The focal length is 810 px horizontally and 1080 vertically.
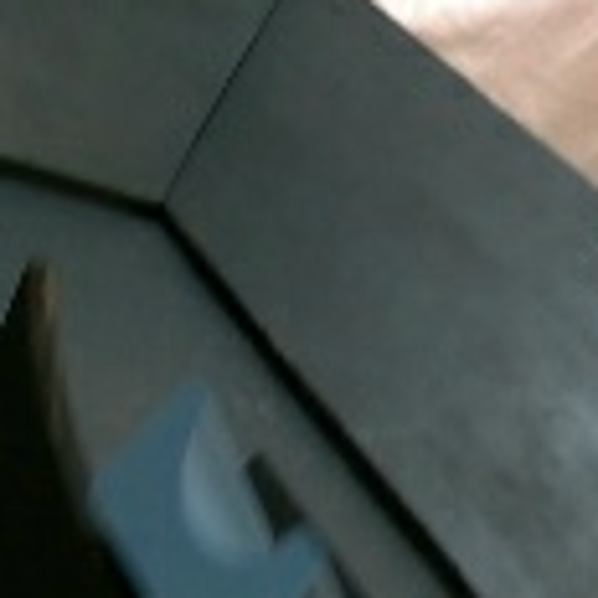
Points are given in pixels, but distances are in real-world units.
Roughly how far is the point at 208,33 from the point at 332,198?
0.123m

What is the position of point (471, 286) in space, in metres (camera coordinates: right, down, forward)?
(0.093, -0.005, 0.426)

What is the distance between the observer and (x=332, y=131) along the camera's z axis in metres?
0.497

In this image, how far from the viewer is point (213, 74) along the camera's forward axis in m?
0.518

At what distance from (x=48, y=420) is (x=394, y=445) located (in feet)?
0.791

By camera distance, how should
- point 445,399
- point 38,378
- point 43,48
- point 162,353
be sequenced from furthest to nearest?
point 43,48 > point 445,399 > point 162,353 > point 38,378

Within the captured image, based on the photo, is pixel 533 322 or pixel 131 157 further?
pixel 131 157

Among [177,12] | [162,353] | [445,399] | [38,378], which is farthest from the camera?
[177,12]

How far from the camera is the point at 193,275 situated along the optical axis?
1.496ft

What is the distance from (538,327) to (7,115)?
0.900 ft

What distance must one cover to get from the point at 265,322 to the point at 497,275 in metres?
0.125

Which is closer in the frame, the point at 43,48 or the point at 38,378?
the point at 38,378

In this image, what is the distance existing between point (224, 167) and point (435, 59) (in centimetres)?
15.2

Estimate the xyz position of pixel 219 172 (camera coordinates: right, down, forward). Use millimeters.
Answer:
(-47, -57, 487)

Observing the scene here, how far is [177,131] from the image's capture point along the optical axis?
0.490 metres

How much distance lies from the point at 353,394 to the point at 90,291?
0.418 feet

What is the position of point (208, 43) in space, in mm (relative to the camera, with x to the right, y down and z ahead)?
(-57, -122, 517)

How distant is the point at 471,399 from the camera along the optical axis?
39.0 cm

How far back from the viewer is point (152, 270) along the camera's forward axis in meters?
0.427

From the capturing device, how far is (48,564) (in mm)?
157

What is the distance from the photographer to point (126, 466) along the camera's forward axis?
0.479ft

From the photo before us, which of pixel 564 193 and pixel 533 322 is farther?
pixel 564 193

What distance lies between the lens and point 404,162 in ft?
1.574
